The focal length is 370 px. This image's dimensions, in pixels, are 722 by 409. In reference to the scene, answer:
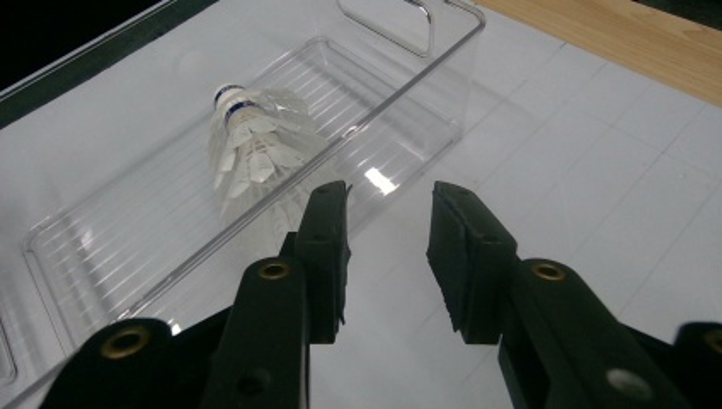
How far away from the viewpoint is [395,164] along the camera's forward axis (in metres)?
0.229

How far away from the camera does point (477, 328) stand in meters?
0.080

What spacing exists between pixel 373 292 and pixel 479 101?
14.6cm

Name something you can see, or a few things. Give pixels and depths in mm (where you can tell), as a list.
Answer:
- white feathered shuttlecock (249, 149): 174 mm
- clear plastic tray (409, 94)

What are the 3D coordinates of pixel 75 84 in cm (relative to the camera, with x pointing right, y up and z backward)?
(-24.1, 10.2, -31.1)

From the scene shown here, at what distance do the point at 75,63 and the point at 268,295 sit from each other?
377 millimetres

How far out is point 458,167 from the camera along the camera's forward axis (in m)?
0.223

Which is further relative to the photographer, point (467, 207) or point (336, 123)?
point (336, 123)

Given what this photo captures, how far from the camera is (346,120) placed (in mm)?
252

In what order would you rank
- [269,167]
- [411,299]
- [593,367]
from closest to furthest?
[593,367] < [269,167] < [411,299]

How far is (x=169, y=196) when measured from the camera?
0.237 meters

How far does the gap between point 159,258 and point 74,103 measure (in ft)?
0.598

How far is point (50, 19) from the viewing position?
328 millimetres

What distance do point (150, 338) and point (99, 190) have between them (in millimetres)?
242

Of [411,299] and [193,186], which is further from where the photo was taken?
[193,186]

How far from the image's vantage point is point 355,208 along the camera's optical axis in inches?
8.56

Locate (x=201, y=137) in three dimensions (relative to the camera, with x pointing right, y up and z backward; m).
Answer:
(-0.112, 0.047, -0.261)

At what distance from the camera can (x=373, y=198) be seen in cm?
21.9
